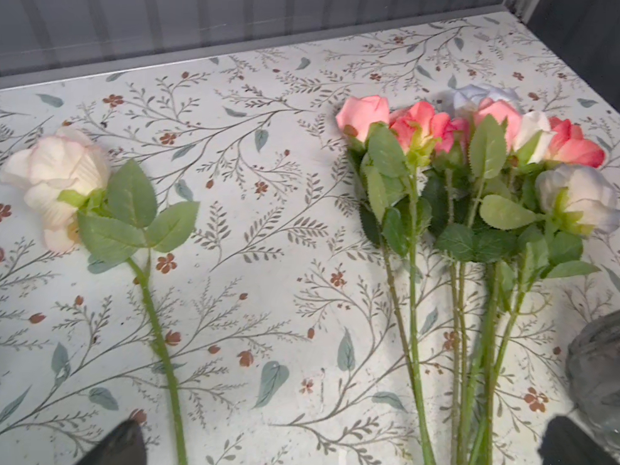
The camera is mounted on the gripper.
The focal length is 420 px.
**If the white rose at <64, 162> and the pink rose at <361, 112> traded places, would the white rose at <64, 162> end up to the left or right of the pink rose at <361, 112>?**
Right.

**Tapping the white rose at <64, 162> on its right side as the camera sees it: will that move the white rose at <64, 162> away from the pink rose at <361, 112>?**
Yes.

